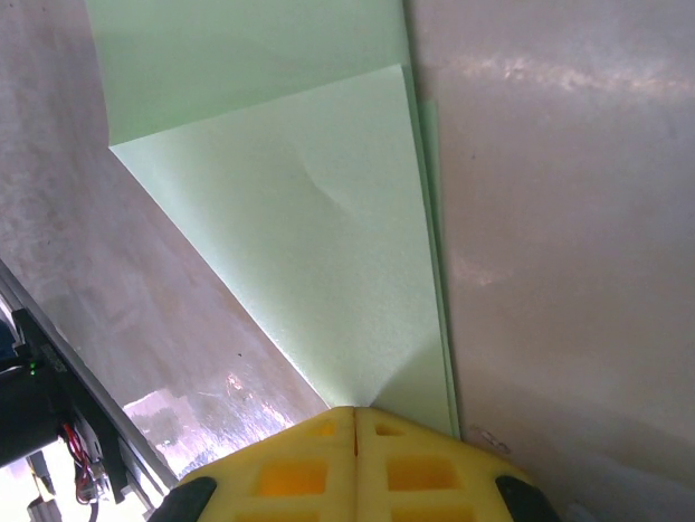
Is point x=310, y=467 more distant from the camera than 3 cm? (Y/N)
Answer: Y
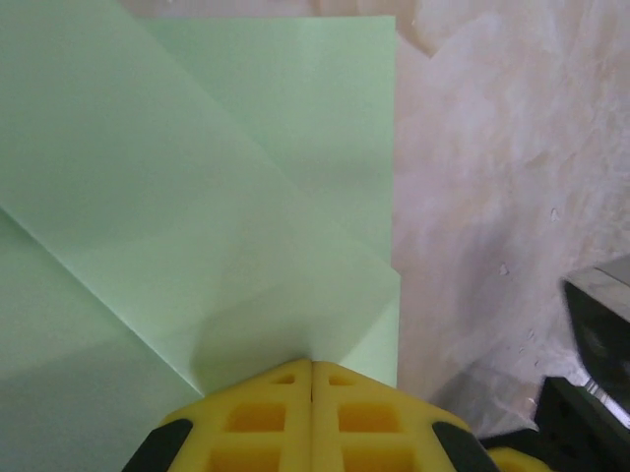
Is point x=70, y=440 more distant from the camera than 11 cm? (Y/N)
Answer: N
